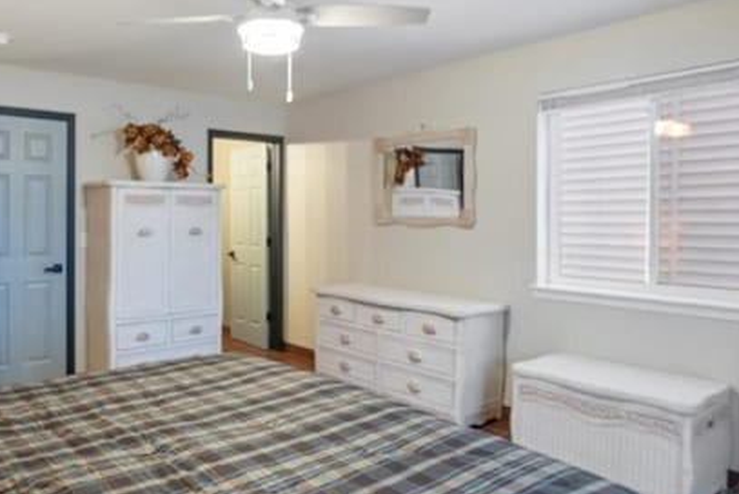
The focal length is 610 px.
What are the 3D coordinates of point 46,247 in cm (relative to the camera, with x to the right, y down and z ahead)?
(-228, 1, 403)

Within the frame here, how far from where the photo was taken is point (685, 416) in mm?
2701

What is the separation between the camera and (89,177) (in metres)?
4.20

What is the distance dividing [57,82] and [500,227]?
317 centimetres

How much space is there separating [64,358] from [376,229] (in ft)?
8.16

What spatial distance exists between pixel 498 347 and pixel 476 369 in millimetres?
256

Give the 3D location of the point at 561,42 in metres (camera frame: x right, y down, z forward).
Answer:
(1.06, -1.15, 3.54)

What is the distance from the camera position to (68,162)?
4082 mm

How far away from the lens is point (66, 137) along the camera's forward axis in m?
4.07

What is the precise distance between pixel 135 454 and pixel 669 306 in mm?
2639

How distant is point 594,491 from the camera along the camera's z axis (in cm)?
152

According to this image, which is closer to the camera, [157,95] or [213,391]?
[213,391]

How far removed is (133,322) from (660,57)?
11.2 ft

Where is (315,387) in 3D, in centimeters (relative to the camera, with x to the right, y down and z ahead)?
(-20, 51, 222)

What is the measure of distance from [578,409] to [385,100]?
8.31ft

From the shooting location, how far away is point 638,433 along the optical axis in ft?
9.37

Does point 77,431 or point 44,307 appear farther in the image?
point 44,307

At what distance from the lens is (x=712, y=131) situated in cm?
313

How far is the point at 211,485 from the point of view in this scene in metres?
1.41

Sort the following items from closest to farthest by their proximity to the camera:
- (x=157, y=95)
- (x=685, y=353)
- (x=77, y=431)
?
(x=77, y=431) < (x=685, y=353) < (x=157, y=95)

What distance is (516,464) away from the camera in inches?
64.6

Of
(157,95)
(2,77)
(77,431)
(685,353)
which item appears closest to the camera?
(77,431)

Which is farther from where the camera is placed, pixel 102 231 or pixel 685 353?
pixel 102 231
